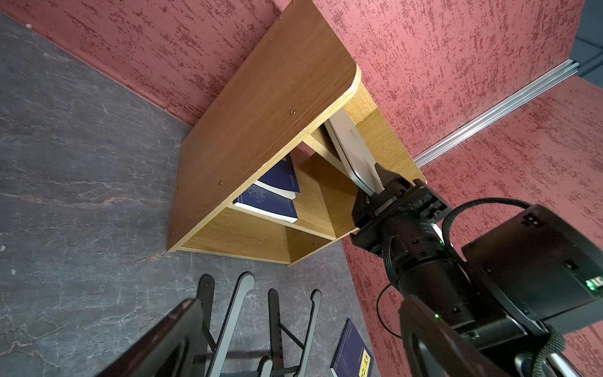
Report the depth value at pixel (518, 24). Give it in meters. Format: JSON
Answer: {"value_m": 0.553}
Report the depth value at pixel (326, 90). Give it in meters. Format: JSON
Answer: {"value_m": 0.225}
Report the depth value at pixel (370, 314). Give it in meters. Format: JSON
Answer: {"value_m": 0.822}
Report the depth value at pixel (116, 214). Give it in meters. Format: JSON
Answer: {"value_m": 0.346}
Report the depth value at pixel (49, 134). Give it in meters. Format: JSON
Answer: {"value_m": 0.329}
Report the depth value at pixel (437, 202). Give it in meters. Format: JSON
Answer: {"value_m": 0.233}
